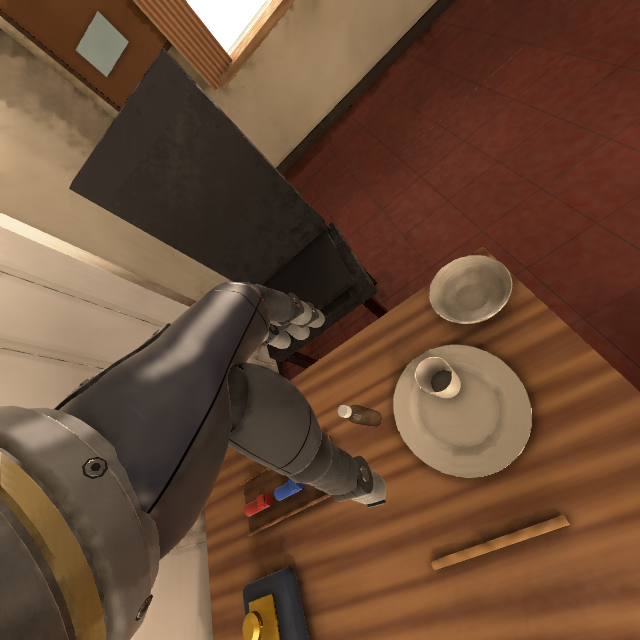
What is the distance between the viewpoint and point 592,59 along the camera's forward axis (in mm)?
1456

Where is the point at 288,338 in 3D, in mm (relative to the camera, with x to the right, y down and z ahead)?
(-25, 15, 231)

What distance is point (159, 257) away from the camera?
1616mm

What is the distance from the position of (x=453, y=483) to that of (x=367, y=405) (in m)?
0.219

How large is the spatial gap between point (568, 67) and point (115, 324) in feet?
8.107

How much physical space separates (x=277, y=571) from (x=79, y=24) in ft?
9.337

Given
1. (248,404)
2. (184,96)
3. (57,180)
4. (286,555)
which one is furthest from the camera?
(57,180)

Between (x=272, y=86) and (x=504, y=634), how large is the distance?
306.2cm

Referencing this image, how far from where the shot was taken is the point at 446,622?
464 mm

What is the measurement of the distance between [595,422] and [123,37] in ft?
9.272

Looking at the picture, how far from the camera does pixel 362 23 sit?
2.206 m

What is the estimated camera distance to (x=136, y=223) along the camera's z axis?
3.441 ft

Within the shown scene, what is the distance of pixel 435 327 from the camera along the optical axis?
64.4 centimetres

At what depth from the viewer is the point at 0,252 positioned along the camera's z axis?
35.24 inches

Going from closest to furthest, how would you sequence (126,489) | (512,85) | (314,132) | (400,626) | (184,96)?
(126,489), (400,626), (184,96), (512,85), (314,132)

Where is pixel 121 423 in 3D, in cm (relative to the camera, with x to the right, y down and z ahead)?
(-4.4, 2.3, 6.5)

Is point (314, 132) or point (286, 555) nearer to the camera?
point (286, 555)

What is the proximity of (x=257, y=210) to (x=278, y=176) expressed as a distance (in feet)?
0.507

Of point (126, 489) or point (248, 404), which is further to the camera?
point (248, 404)

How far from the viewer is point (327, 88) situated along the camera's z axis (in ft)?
8.026

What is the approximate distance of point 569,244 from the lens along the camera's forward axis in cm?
122.8

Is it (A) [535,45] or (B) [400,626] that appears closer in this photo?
(B) [400,626]

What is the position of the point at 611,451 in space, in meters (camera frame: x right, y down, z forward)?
(0.426, 0.192, 0.427)
